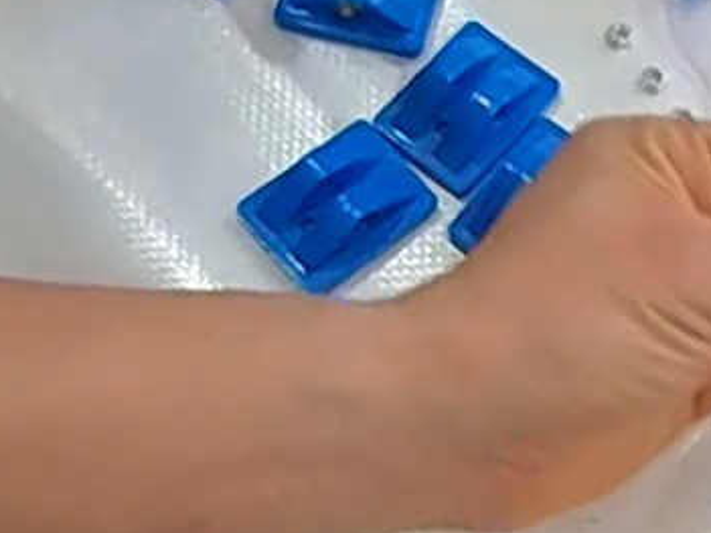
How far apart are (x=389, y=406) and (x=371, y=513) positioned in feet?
0.106

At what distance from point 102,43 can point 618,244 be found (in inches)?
6.95

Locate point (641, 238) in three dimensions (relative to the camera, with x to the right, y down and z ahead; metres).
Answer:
(0.060, -0.006, 0.257)

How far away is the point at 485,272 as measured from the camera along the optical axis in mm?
267

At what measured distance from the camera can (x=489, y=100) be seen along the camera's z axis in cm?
33.7

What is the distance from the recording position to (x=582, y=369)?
0.812ft

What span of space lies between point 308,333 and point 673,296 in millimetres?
78

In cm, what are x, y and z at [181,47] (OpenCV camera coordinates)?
(-4.9, -6.2, 36.5)

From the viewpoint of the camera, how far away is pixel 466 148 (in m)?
0.337

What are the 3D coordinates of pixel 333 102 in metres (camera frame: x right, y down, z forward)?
(-0.006, -0.047, 0.361)

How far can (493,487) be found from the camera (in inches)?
10.60

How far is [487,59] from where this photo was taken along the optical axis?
344 millimetres

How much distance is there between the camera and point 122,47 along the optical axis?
1.196 feet

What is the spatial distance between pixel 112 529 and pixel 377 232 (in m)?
0.105

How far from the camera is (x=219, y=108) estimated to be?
358mm

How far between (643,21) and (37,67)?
6.79 inches

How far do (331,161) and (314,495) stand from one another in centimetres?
9.8

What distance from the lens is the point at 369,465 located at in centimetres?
26.7
